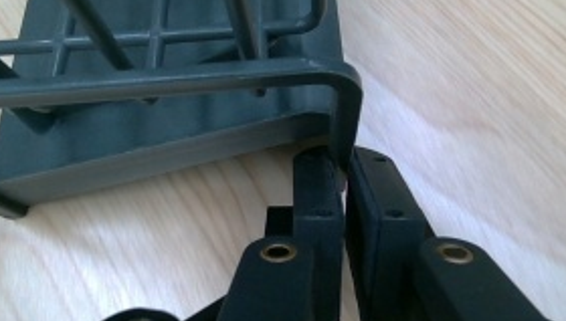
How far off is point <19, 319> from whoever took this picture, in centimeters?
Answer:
11.5
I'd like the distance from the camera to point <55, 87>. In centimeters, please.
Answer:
6.6
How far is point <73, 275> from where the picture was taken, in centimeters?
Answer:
11.9
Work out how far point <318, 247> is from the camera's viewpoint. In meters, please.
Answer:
0.075
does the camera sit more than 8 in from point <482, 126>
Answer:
no
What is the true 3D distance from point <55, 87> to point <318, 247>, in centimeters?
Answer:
4.8
